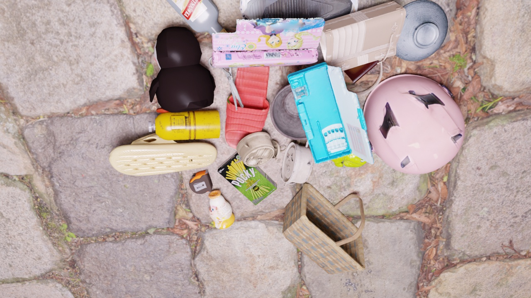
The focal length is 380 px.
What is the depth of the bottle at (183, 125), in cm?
91.4
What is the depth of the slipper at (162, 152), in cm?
96.6
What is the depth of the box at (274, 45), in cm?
80.3
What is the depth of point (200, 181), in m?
1.01
